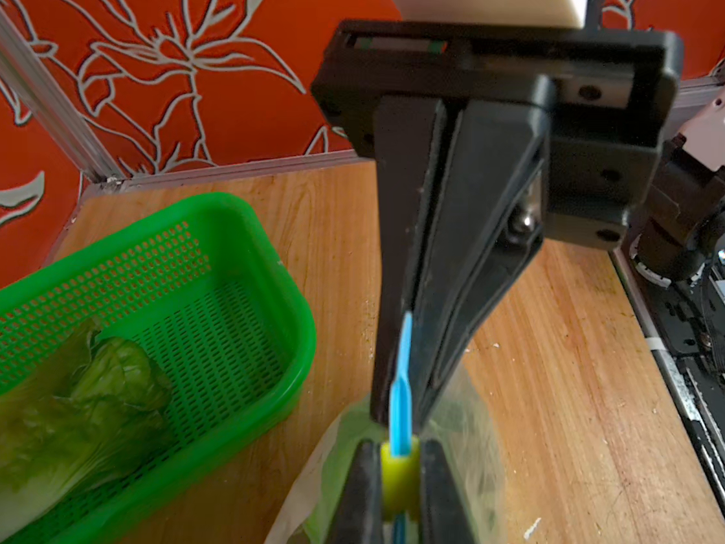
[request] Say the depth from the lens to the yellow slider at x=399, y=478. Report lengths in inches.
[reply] 3.6
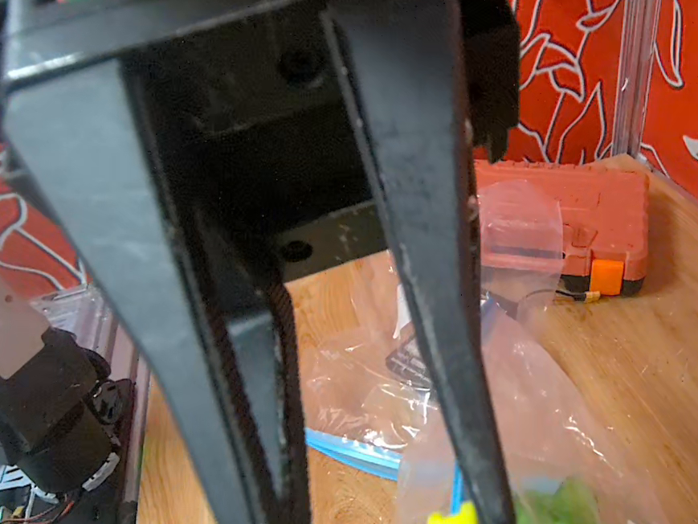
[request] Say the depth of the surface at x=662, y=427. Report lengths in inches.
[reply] 16.7
